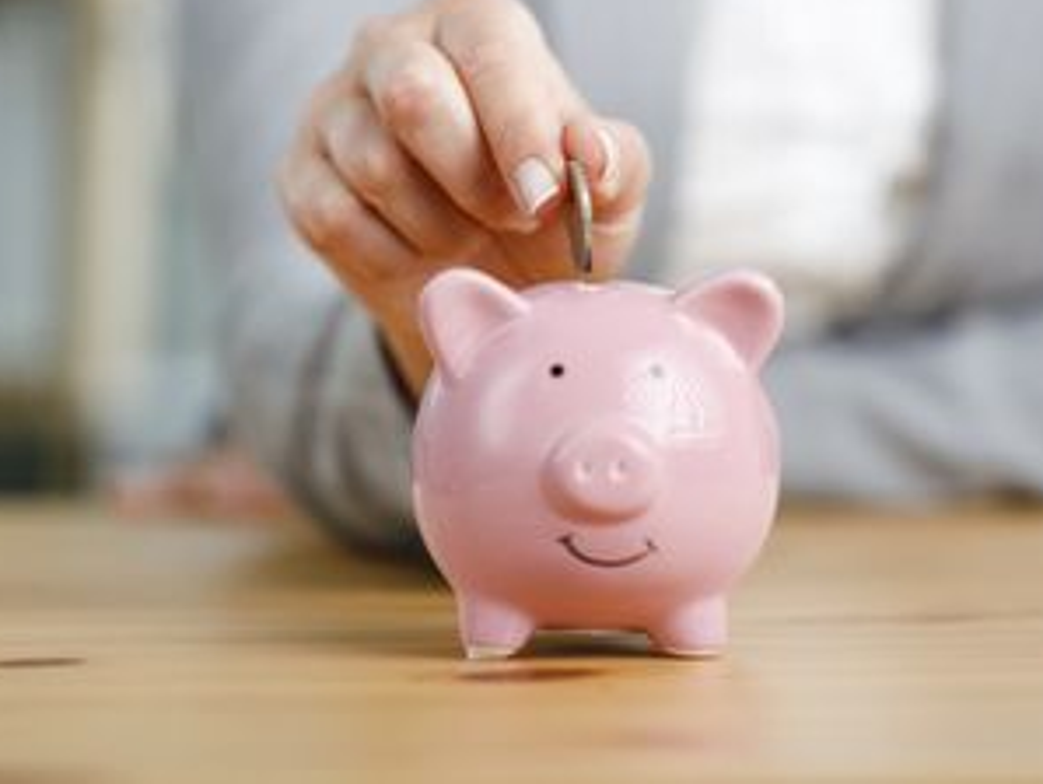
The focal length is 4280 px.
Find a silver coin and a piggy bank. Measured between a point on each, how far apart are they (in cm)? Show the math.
Silver coin: at (579, 218), depth ≈ 94.2 cm
Piggy bank: at (596, 453), depth ≈ 89.4 cm
Difference in the image plane ≈ 5.0 cm
Depth difference = 94.2 − 89.4 = 4.8 cm
Total distance = √(difference in the image plane² + depth difference²) = √(5.0² + 4.8²) = 6.9 cm
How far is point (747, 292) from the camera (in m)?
0.927
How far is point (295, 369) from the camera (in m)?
1.237
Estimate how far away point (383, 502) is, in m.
1.181
